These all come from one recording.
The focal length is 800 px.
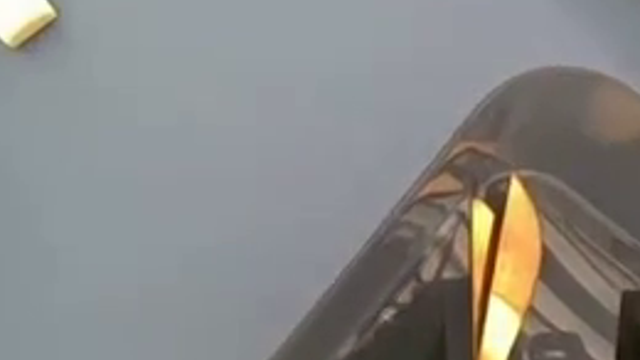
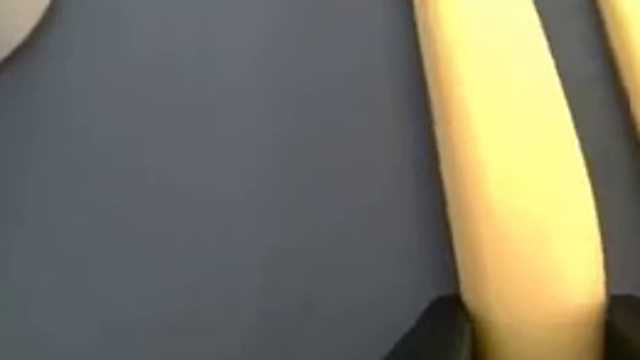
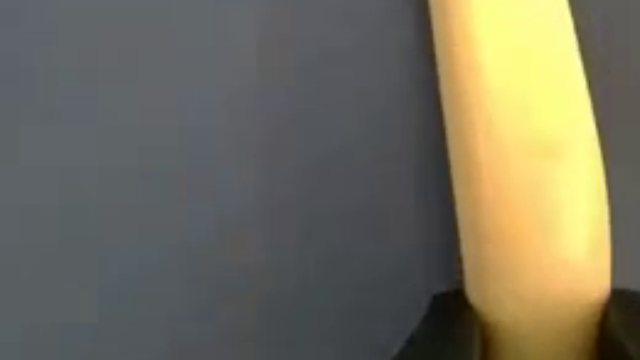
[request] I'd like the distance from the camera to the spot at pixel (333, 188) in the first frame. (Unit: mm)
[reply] 257 mm
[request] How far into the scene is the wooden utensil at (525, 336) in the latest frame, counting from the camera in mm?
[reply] 94 mm
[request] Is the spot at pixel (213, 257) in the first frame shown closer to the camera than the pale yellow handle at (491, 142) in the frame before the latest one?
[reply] nope
